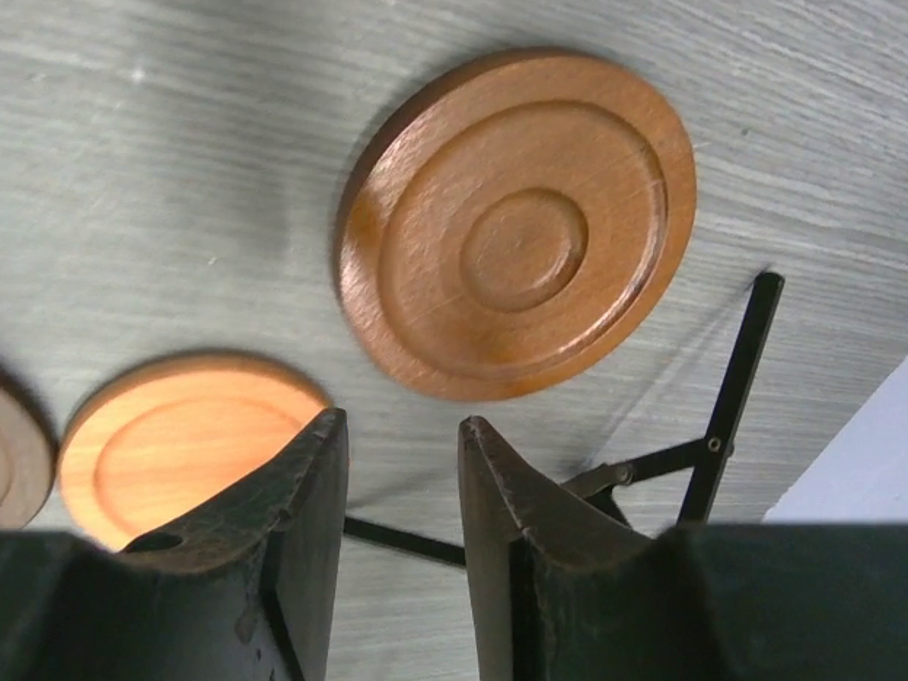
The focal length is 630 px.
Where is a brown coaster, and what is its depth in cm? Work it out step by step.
Pixel: (518, 209)
Endpoints: (374, 360), (649, 86)
Size in the image = √((649 - 374)² + (360 - 86)²) = 388 px
Physical size ≈ 10.5 cm
Distance from the camera = focal length × physical size / size in the image = 630 × 10.5 / 388 = 17.0 cm
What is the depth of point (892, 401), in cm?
30.5
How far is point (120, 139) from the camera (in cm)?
14.5
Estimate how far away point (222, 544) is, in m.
0.072
